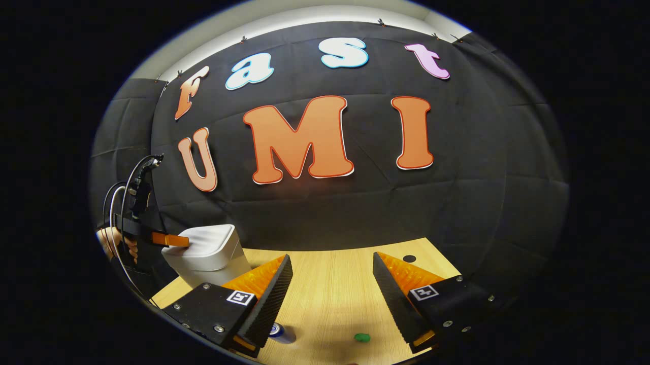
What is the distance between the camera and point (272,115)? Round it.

In this image, the depth of point (272,115) is roughly 48 cm.

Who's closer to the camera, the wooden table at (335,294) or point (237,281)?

Comparing the wooden table at (335,294) with point (237,281), the nearer to the camera is point (237,281).

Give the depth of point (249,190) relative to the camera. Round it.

Relative to the camera, point (249,190) sits at a depth of 59 cm.

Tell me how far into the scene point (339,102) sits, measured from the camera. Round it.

The distance from the camera to point (339,102) is 45 cm.

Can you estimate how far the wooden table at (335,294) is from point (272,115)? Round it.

The wooden table at (335,294) lies at a distance from point (272,115) of about 66 cm.

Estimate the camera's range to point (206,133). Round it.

The camera sees point (206,133) at a depth of 53 cm.

